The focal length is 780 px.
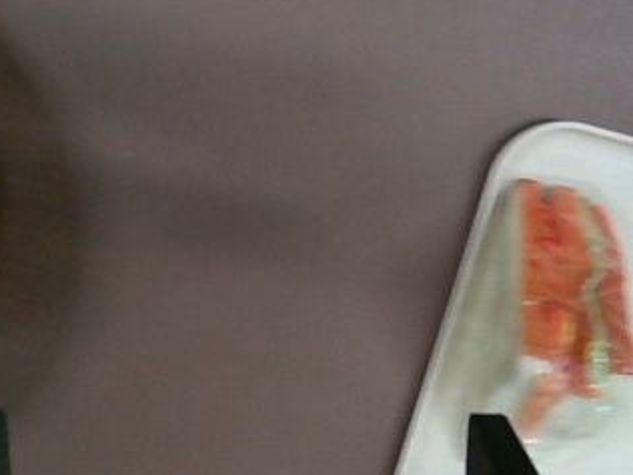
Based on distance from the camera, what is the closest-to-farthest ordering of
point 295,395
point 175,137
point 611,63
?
point 611,63 < point 175,137 < point 295,395

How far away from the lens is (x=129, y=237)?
40.5 cm

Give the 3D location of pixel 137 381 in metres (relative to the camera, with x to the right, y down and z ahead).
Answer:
(-0.097, 0.077, 0.427)

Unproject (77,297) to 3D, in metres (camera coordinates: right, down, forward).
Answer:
(-0.128, 0.032, 0.417)

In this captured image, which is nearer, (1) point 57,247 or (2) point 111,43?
(2) point 111,43

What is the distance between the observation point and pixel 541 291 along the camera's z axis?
316 millimetres

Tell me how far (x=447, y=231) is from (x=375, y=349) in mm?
73

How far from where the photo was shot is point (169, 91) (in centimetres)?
38.2

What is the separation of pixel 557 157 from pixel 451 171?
0.165ft

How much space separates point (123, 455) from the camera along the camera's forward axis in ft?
1.443

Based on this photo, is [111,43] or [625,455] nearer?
[111,43]

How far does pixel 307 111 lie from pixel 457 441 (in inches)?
7.38

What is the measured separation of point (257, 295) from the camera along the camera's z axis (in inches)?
16.00

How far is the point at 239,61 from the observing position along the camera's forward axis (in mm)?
374

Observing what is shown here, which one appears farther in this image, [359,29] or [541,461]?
[541,461]

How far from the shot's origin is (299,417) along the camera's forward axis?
0.423m

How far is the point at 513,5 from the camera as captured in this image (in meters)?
0.355

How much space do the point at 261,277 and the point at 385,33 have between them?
138 mm

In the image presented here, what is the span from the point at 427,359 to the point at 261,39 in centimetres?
18.3

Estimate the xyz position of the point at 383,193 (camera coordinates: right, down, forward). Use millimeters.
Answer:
(33, -22, 385)

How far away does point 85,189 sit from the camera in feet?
1.312

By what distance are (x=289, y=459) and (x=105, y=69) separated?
8.99 inches

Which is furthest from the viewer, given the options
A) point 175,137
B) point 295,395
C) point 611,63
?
point 295,395
